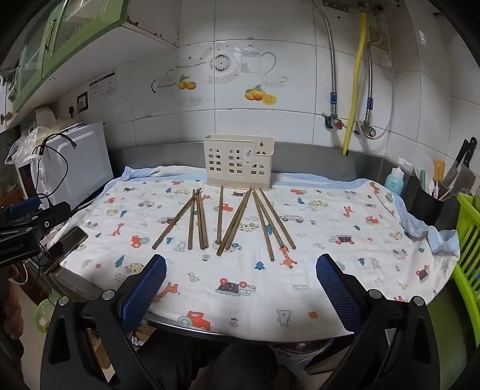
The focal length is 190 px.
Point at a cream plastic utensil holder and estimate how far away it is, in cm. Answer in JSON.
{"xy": [237, 161], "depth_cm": 49.3}
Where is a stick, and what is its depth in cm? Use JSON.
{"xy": [280, 224], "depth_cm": 38.7}
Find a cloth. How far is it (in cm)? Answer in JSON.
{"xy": [239, 294], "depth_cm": 24.8}
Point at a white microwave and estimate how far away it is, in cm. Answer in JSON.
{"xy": [89, 163], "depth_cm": 47.5}
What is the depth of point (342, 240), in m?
0.335
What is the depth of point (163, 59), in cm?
45.3
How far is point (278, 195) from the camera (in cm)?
50.3
